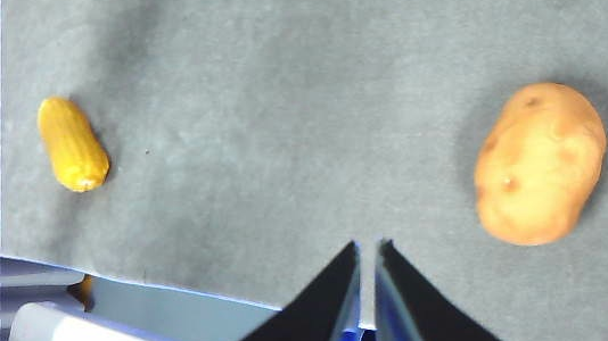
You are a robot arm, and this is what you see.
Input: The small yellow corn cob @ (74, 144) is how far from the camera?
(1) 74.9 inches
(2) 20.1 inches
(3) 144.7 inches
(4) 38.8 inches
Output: (2)
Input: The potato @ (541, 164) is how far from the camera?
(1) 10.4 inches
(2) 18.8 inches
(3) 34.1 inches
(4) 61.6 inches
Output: (1)
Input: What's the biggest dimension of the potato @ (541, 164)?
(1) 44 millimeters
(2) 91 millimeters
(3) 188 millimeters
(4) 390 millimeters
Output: (2)
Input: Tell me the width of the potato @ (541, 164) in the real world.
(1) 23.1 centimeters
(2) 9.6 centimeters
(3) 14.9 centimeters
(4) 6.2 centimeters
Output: (4)
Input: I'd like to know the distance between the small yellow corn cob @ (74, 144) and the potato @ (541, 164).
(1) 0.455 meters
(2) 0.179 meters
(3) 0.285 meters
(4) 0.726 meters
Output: (1)
